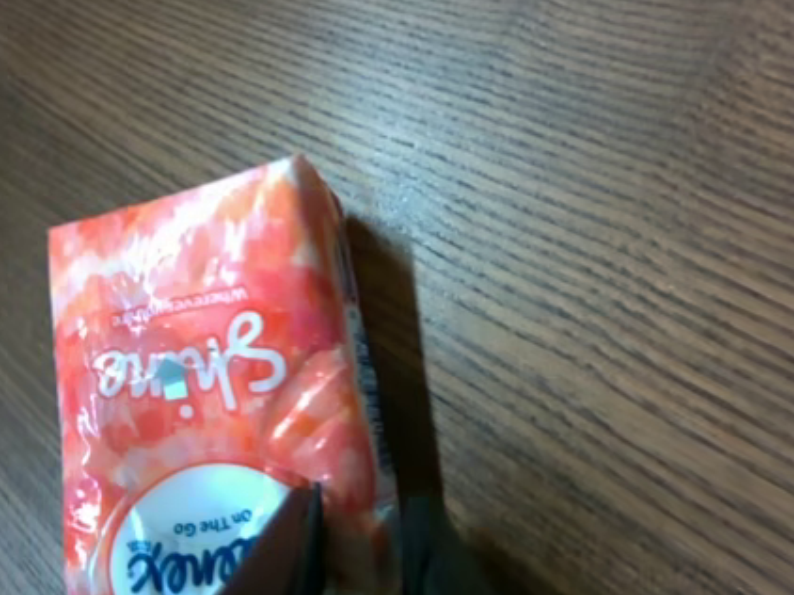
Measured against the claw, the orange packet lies left.
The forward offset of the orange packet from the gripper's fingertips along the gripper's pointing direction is 0.01 m.
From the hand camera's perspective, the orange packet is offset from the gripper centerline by 0.02 m up.
